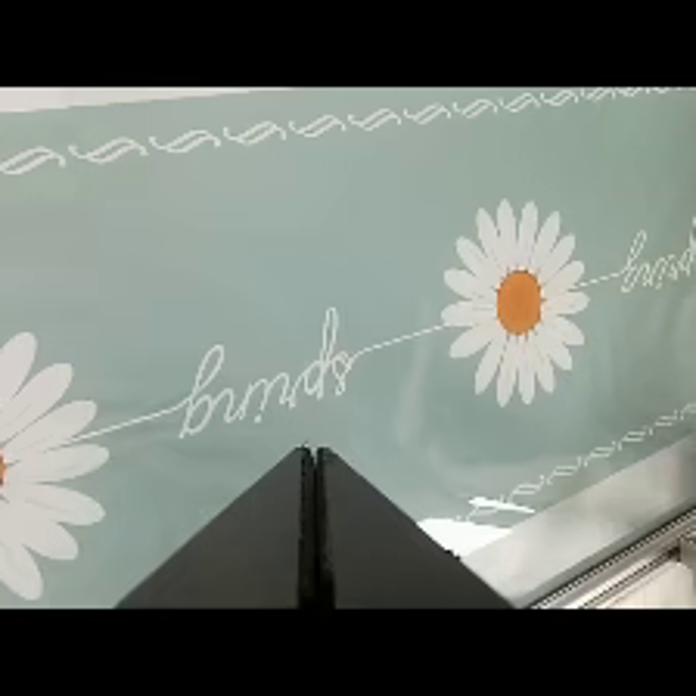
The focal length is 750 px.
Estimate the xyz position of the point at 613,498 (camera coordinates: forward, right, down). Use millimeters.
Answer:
(501, 194, 93)

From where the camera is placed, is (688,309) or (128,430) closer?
(128,430)

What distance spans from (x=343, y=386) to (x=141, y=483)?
0.112m

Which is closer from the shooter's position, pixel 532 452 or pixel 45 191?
pixel 45 191

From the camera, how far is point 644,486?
1.697 feet

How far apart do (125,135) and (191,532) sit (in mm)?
178

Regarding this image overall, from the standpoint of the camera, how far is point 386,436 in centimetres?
39.8

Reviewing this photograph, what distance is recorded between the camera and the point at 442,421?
1.370 feet

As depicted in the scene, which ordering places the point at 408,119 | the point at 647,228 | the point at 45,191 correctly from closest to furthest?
1. the point at 45,191
2. the point at 408,119
3. the point at 647,228

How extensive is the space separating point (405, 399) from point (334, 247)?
92mm

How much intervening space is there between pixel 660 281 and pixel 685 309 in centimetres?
3.5

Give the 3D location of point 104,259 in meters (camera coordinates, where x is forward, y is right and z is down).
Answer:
(0.314, -0.092, -0.042)

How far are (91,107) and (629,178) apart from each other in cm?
34.6

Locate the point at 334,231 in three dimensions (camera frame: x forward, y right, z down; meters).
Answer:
(0.373, 0.005, -0.064)

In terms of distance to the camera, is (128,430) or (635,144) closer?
(128,430)

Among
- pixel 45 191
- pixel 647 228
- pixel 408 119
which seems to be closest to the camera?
pixel 45 191

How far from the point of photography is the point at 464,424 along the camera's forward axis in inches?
16.80

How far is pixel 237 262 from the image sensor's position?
34.6 cm

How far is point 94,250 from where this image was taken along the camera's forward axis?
1.022ft

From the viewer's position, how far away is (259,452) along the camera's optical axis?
358 millimetres

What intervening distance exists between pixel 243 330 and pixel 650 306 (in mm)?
305

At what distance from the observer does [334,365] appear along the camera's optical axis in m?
0.377

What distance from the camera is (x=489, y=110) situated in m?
0.422
